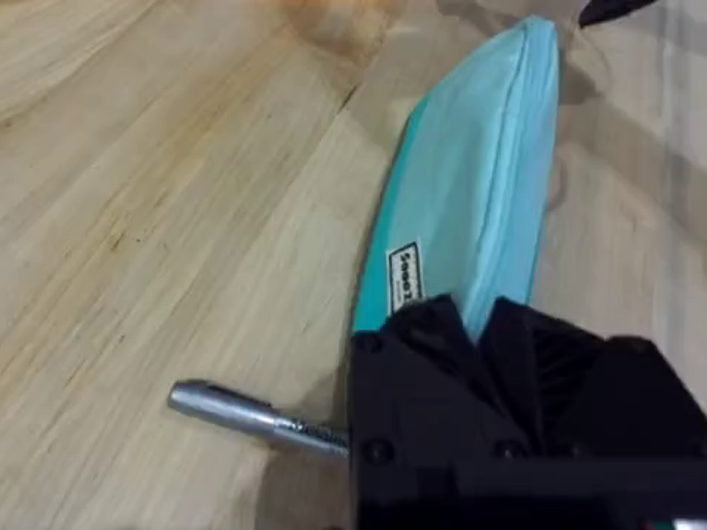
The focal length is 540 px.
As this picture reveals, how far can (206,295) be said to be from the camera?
0.822 ft

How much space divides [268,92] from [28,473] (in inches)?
9.39

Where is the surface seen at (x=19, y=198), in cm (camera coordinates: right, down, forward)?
(-15.6, -3.1, 24.8)

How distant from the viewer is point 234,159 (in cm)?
29.6

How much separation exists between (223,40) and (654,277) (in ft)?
1.029

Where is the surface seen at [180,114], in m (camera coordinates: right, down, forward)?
(-0.098, -0.085, 0.302)

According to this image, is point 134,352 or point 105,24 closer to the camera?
point 134,352

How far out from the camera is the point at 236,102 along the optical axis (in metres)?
0.319

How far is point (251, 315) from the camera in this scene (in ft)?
0.826

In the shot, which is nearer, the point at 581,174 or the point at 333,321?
the point at 333,321

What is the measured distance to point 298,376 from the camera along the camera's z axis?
24.3 cm

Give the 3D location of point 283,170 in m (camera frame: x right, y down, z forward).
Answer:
(-0.040, -0.054, 0.302)

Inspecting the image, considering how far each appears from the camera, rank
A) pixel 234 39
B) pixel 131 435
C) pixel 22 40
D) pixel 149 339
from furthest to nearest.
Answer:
1. pixel 234 39
2. pixel 22 40
3. pixel 149 339
4. pixel 131 435

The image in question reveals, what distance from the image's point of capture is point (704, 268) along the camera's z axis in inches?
14.30

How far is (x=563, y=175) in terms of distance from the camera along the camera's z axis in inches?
14.60

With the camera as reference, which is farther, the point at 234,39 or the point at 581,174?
the point at 581,174

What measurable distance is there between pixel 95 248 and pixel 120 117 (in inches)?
3.31

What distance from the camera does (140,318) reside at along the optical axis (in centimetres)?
23.6

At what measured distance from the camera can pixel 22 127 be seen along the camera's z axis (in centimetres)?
26.8

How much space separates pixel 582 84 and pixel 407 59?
153 mm

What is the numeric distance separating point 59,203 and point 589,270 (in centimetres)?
29.7

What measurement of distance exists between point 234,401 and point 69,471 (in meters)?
0.065

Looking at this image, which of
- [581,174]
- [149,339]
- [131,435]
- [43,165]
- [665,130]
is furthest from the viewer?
[665,130]
